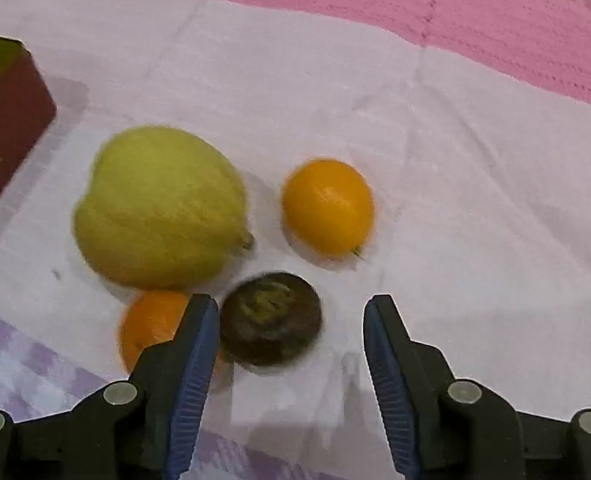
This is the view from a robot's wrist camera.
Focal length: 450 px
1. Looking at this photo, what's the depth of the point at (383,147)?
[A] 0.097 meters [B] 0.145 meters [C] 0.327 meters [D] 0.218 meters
[D]
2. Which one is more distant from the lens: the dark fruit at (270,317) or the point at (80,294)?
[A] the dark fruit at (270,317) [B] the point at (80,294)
[B]
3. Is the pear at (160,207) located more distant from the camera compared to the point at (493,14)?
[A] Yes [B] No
[B]
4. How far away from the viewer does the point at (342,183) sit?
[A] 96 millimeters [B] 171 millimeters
[B]
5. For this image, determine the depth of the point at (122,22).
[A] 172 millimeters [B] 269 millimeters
[B]
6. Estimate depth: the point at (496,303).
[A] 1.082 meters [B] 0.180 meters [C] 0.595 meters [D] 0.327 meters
[B]
